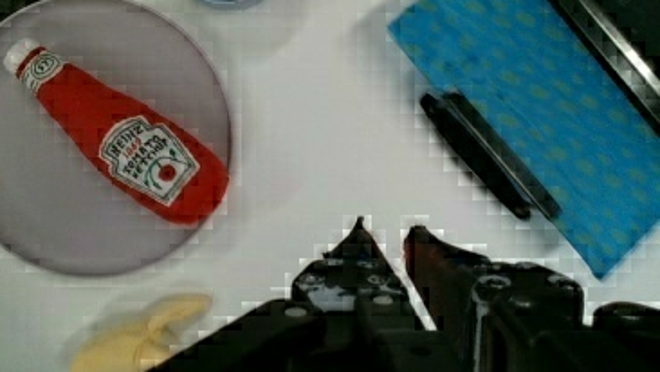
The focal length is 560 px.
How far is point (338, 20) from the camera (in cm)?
51.0
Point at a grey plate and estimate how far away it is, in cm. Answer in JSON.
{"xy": [80, 246], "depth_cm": 51.2}
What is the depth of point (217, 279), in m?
0.514
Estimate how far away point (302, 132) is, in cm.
51.3
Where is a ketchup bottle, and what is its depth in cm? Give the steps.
Location: (154, 161)
Edge pixels: (4, 61), (217, 203)
Span in the image = sqrt((217 - 4)^2 + (203 - 61)^2) = 256 px
Actual span: about 22.4 cm
Distance = focal length * actual span / span in the image = 560 * 22.4 / 256 = 49.0 cm
